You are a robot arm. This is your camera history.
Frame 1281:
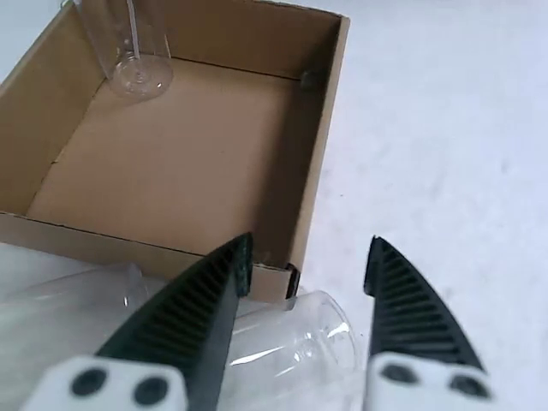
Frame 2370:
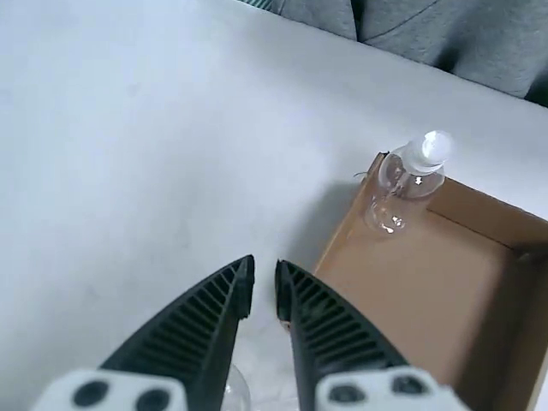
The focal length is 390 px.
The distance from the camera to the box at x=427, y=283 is 0.303 m.
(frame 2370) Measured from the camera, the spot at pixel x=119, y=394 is 0.070 m away.
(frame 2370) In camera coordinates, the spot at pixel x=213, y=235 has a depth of 0.330 m.
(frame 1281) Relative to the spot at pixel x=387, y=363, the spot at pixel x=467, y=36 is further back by 0.249 m.
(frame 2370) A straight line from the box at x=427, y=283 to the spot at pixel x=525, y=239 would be 0.079 m long.
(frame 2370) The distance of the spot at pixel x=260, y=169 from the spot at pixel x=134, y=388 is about 0.286 m.
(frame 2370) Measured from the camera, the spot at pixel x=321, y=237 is 0.323 m away.
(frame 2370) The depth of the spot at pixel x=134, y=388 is 0.072 m.
